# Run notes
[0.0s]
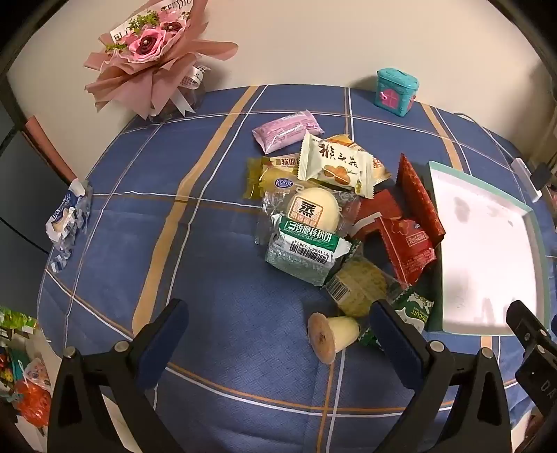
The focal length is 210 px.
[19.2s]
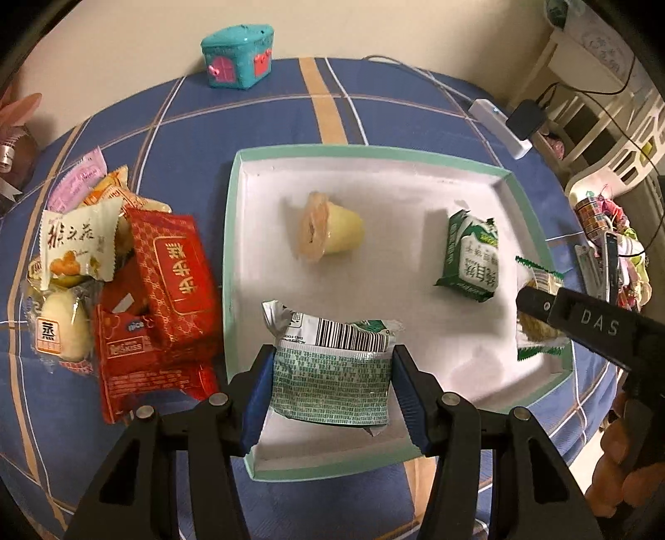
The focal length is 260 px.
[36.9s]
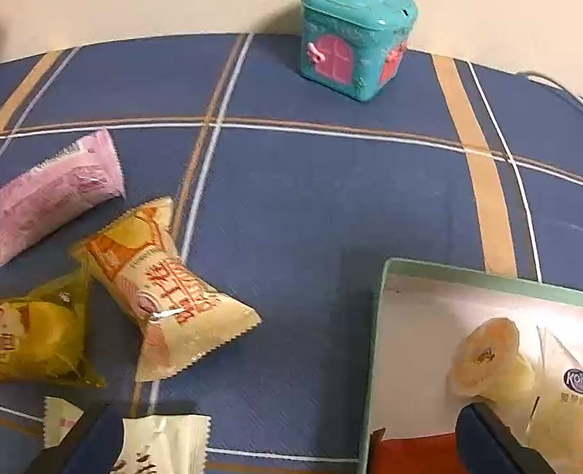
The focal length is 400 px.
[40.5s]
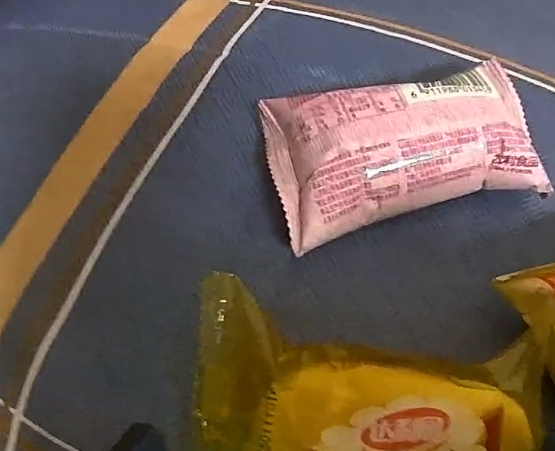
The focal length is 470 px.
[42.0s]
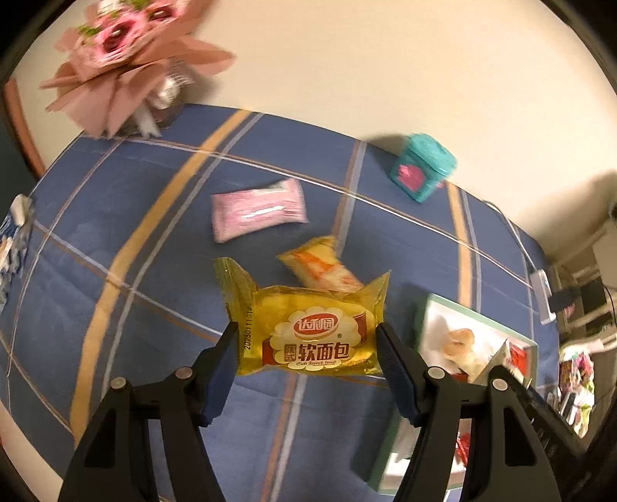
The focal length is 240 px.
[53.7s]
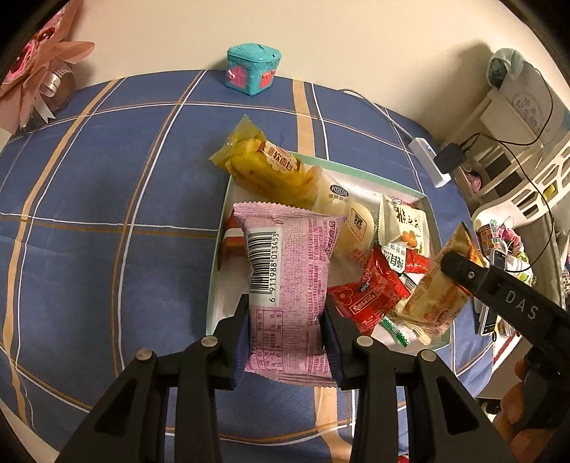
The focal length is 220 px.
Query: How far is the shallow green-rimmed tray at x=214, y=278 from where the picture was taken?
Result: around 190 mm
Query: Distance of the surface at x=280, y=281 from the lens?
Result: around 98 mm
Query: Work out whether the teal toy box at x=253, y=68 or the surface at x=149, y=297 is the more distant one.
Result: the teal toy box at x=253, y=68
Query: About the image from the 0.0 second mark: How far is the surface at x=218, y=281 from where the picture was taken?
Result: around 229 mm
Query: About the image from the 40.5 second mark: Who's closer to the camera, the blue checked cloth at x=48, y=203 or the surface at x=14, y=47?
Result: the blue checked cloth at x=48, y=203
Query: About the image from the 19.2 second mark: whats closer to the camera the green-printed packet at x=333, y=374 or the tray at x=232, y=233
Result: the green-printed packet
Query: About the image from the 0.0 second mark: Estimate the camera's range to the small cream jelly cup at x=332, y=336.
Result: around 153 mm
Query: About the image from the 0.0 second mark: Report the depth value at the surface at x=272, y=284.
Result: around 222 mm
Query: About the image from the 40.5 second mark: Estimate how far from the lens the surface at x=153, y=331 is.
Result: around 152 mm
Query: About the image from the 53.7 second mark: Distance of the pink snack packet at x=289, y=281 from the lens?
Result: around 97 mm
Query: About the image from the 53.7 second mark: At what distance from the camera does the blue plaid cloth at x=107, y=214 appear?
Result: around 194 mm
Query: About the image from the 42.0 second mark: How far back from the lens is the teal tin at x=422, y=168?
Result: around 303 mm
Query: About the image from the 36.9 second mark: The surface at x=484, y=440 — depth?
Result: around 83 mm
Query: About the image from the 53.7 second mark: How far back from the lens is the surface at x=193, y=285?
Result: around 196 mm
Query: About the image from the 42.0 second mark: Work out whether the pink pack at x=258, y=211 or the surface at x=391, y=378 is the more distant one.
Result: the pink pack at x=258, y=211
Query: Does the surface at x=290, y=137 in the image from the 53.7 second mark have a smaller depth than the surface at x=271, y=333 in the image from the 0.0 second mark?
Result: no
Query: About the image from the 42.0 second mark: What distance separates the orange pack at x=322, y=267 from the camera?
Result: around 225 mm
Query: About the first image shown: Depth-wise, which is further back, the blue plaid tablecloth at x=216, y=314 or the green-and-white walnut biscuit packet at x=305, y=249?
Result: the blue plaid tablecloth
